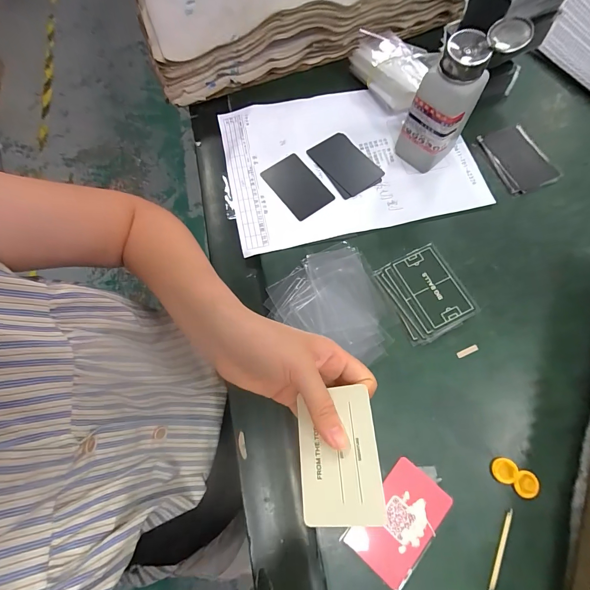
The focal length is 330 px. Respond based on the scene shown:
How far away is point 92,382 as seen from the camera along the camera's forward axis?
0.801 ft

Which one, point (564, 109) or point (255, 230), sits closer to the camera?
point (255, 230)

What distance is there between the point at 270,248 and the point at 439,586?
0.338m

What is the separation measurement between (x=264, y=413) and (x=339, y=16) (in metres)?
0.477

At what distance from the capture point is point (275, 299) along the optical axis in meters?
0.343

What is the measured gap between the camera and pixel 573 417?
295 millimetres

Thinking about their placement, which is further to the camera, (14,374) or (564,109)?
(564,109)

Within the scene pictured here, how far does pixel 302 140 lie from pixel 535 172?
0.926 ft

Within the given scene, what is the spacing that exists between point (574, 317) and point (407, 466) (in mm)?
224

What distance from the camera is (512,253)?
13.79 inches

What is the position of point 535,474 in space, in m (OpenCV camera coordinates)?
(0.210, 0.157, 0.286)

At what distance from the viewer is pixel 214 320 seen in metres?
0.245

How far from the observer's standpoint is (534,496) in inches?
11.07

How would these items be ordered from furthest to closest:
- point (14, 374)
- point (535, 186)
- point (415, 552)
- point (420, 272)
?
point (535, 186) → point (420, 272) → point (415, 552) → point (14, 374)

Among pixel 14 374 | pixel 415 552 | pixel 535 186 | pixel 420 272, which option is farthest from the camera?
pixel 535 186

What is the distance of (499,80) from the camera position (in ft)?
1.354

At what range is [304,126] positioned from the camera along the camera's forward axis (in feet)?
1.369

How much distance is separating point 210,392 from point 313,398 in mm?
171

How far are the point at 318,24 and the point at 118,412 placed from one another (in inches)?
19.10

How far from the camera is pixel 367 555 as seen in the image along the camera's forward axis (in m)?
0.275

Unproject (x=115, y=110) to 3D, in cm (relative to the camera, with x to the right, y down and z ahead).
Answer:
(-81.6, -83.8, 148.7)

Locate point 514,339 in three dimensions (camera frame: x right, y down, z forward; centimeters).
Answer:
(21.5, 4.3, 32.0)

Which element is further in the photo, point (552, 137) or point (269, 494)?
point (552, 137)
